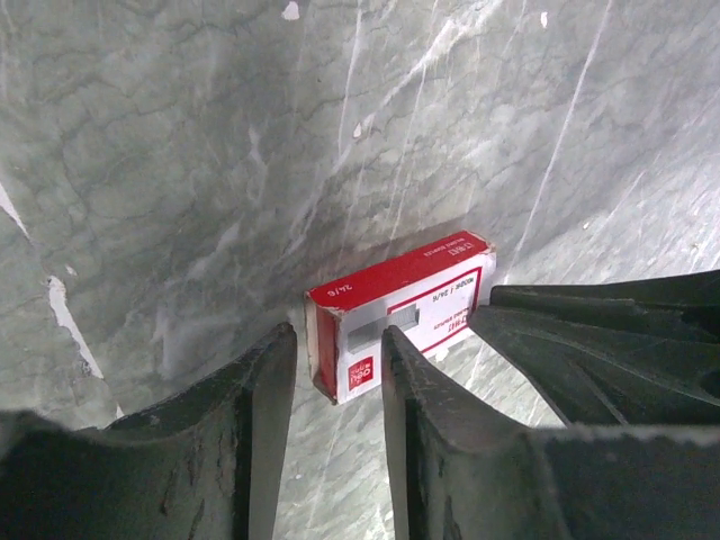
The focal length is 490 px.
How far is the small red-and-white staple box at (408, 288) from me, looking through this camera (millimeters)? 152 millimeters
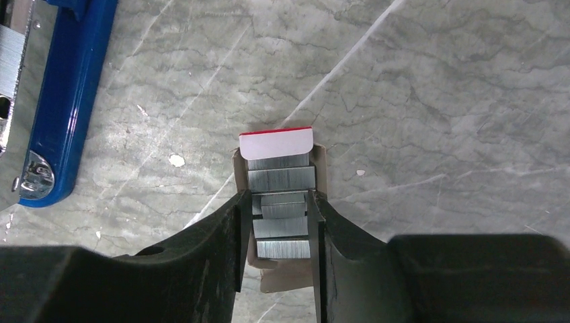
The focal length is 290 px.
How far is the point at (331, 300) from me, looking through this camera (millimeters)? 62 millimeters
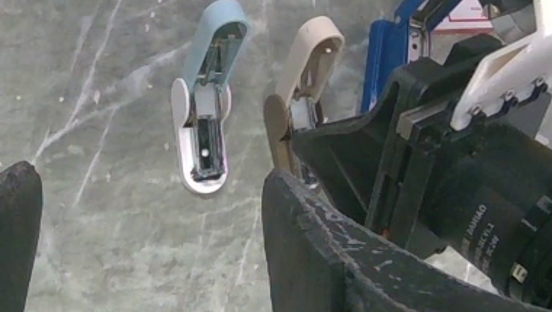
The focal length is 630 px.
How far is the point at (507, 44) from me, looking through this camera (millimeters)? 241 millimeters
